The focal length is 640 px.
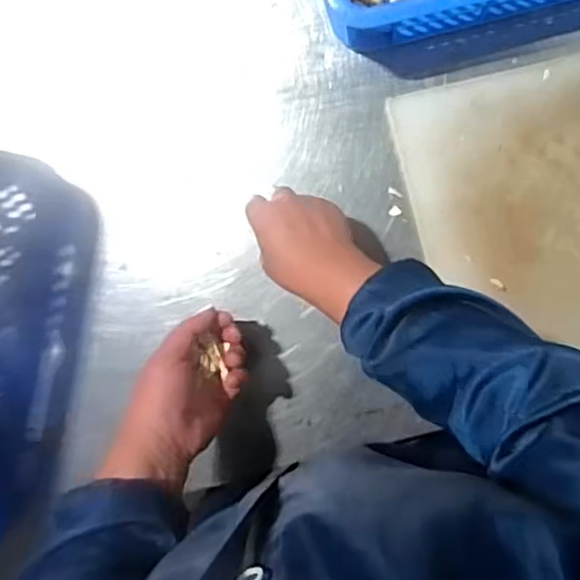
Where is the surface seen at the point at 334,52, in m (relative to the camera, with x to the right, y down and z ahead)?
(0.046, -0.244, 0.628)

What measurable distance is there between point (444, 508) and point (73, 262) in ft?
1.671

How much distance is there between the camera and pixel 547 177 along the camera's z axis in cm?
60.2

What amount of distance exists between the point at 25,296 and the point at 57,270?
0.134ft

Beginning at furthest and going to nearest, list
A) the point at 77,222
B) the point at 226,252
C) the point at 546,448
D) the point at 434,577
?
the point at 226,252 → the point at 77,222 → the point at 546,448 → the point at 434,577

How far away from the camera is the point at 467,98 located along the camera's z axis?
1.969 feet

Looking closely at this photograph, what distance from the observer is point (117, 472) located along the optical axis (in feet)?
1.699

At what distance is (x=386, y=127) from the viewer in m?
0.630

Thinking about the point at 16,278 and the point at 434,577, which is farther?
the point at 16,278

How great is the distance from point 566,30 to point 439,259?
10.86 inches

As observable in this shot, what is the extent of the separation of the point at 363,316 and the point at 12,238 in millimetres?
394

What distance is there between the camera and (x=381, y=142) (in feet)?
2.083

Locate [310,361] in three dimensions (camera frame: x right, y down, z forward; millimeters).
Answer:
(26, 69, 669)

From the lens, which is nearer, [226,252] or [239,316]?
[239,316]

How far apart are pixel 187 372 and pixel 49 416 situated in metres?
0.199

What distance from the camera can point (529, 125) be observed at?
1.962ft

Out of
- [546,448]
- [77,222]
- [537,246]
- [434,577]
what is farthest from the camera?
[77,222]

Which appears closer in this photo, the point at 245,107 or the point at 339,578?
the point at 339,578

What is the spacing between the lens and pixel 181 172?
0.767 metres

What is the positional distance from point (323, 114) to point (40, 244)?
30.7 centimetres

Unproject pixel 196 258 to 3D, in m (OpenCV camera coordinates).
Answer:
(-0.105, -0.042, 0.794)

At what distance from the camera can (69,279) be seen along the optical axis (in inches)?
26.88

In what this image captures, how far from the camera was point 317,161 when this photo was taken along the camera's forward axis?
2.160 feet
